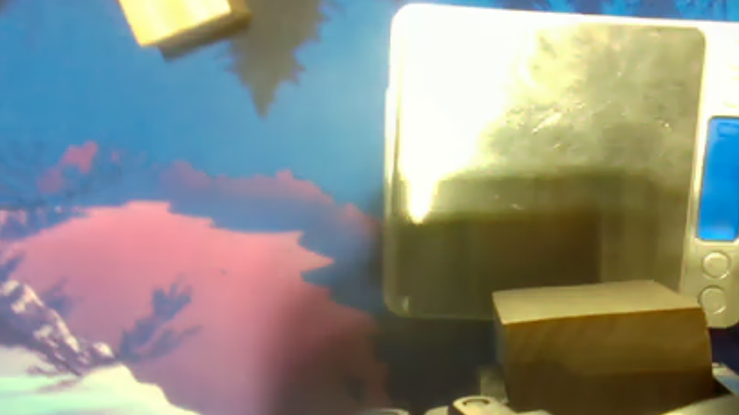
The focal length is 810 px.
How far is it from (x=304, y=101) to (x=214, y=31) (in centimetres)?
3.7

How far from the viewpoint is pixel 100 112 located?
28.6 cm

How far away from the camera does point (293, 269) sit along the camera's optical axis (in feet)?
0.962

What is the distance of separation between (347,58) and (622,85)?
0.092 metres

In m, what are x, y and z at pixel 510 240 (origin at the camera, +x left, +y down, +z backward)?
(-0.047, 0.011, -0.273)

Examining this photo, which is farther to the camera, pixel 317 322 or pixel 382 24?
pixel 317 322

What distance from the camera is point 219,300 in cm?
29.7

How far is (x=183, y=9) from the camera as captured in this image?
9.80 inches

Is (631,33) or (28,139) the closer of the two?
(631,33)

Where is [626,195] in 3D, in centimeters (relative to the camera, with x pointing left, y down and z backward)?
(-8.6, -0.4, -26.7)

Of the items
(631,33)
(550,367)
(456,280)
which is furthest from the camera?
(456,280)

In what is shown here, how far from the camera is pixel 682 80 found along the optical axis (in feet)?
0.850

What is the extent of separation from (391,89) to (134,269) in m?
0.110

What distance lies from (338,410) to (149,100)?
12.8 cm

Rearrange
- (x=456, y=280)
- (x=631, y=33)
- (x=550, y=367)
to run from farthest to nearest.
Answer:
(x=456, y=280) → (x=631, y=33) → (x=550, y=367)

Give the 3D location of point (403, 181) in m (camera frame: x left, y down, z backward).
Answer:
(-0.011, -0.009, -0.274)

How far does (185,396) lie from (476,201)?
0.127 m

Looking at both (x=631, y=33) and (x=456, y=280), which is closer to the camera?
(x=631, y=33)

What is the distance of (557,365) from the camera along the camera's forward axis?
0.168m

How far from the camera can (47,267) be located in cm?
29.8

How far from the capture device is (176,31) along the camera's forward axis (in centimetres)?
25.1

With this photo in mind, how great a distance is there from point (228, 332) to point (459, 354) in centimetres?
8.3

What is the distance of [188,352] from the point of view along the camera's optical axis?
301mm
